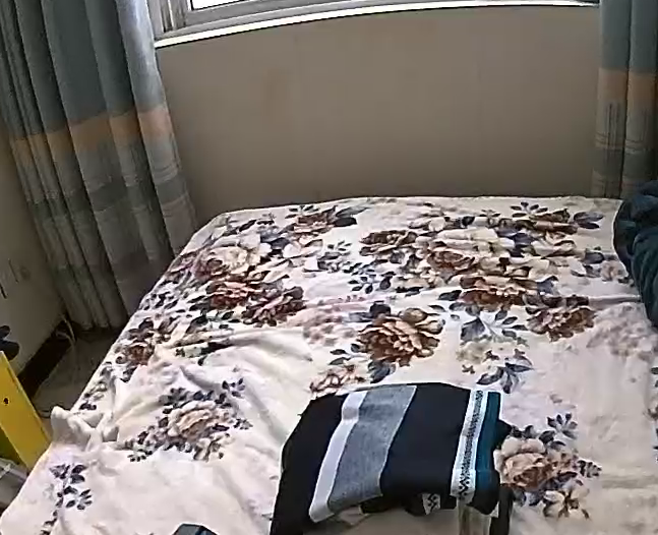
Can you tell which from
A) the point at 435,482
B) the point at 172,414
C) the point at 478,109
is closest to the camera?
the point at 435,482

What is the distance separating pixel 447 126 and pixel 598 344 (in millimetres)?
899

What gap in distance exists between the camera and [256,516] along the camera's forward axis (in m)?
0.87

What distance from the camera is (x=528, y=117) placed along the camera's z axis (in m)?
1.64

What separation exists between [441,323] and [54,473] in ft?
2.69

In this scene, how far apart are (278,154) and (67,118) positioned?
0.73m

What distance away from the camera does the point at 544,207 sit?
1.47 m

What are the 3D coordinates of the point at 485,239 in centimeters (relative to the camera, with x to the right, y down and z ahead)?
(36.0, -6.7, 140.0)

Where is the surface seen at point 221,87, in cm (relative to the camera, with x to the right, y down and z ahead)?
(-35.4, -55.9, 186.9)

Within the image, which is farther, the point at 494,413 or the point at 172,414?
the point at 172,414

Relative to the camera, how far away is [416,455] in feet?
2.14

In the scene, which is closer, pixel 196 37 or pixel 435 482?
pixel 435 482

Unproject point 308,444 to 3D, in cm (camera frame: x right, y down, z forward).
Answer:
(-3.1, 22.7, 78.0)

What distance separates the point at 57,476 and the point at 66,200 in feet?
4.12

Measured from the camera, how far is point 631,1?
1332 millimetres

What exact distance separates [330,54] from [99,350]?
1.38 metres

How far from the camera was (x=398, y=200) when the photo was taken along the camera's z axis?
165.9cm

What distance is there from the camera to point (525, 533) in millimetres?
751

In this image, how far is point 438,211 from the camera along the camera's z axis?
5.095 ft

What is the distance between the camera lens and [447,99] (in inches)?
66.49

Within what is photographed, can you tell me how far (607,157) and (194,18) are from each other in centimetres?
140.0

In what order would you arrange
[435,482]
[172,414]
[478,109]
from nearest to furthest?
1. [435,482]
2. [172,414]
3. [478,109]

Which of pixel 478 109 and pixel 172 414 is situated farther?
pixel 478 109
